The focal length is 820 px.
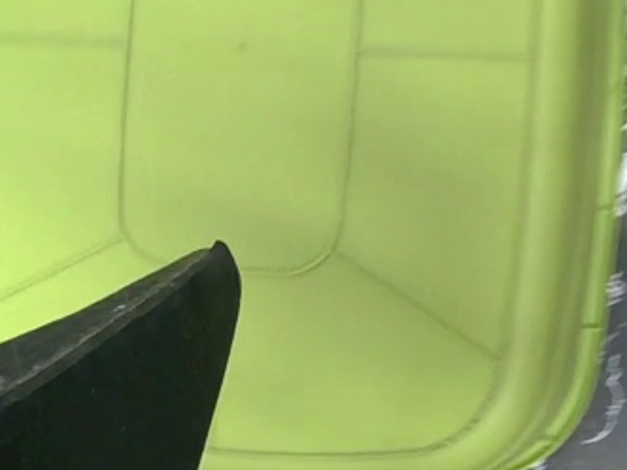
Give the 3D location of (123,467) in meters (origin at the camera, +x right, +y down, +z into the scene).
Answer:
(-0.023, 0.030, 0.114)

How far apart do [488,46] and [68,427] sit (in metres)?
0.21

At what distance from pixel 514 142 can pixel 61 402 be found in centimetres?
20.5

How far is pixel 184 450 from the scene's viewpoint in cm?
13.5

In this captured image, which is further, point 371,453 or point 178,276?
point 371,453

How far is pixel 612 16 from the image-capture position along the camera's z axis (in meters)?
0.32

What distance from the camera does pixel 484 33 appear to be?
0.27 metres

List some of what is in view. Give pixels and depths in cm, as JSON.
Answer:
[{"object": "tub", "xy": [267, 87], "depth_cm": 30.3}]

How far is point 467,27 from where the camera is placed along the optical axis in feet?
0.91

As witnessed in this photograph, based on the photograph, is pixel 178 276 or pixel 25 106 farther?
pixel 25 106

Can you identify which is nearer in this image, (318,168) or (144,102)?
(318,168)

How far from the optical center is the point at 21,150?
0.34m

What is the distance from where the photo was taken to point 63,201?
33.1cm

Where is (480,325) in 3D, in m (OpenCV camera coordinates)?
(0.058, 0.031, 0.278)

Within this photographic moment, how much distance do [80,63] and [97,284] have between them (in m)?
0.08

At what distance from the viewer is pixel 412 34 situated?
0.929ft

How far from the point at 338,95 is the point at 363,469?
0.431 ft

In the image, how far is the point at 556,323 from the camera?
11.18 inches
